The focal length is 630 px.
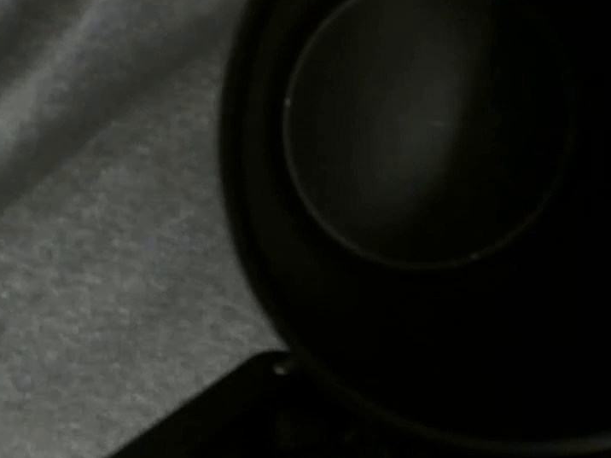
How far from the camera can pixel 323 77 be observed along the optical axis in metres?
0.167

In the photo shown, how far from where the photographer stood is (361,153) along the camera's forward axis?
17.0 centimetres

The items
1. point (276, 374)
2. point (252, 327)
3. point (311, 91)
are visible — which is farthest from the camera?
point (252, 327)

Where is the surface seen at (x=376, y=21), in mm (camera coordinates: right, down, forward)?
(18, -53, 163)

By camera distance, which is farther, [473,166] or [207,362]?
[207,362]

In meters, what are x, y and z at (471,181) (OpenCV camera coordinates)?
(0.045, -0.013, 0.170)

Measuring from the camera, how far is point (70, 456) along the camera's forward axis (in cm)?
21.2

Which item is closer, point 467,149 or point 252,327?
point 467,149

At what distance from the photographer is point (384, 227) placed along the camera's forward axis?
0.173 meters

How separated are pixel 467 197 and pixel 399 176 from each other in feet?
0.063

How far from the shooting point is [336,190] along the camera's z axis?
0.563ft

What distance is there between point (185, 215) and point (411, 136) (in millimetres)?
72

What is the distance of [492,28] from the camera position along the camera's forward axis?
0.533 ft

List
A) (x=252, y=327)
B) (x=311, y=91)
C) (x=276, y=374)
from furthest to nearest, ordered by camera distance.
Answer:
1. (x=252, y=327)
2. (x=311, y=91)
3. (x=276, y=374)

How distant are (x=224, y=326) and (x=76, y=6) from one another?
103 millimetres

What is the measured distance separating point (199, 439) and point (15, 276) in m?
0.127

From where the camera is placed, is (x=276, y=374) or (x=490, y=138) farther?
(x=490, y=138)

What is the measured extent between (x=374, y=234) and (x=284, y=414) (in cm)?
7.5

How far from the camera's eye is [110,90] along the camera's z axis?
0.177 m

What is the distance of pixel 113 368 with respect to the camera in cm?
20.4

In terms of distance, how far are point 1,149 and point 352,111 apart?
101 millimetres

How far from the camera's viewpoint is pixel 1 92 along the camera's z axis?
18.0 cm

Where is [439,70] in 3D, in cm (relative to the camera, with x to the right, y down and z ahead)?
(3.5, -4.1, 16.5)
